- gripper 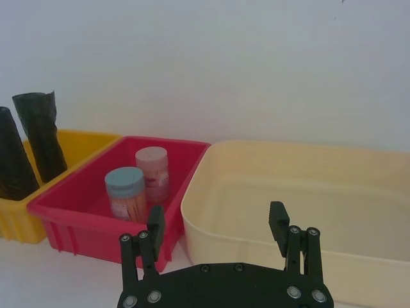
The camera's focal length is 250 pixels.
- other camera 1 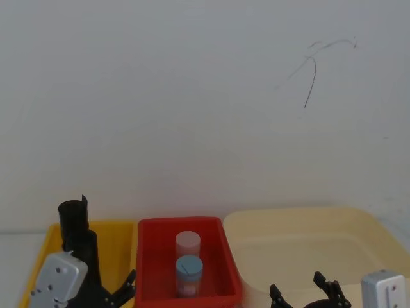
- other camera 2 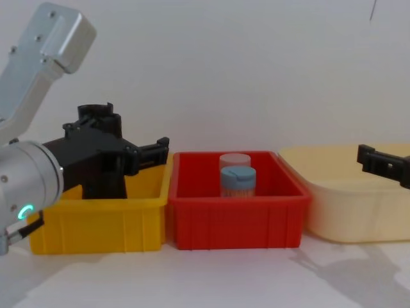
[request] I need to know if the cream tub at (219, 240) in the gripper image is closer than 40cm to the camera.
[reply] yep
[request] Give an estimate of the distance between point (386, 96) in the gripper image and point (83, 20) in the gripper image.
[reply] 59.8cm
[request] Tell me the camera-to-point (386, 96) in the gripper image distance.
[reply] 45.6cm
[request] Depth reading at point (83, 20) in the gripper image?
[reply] 50.0cm
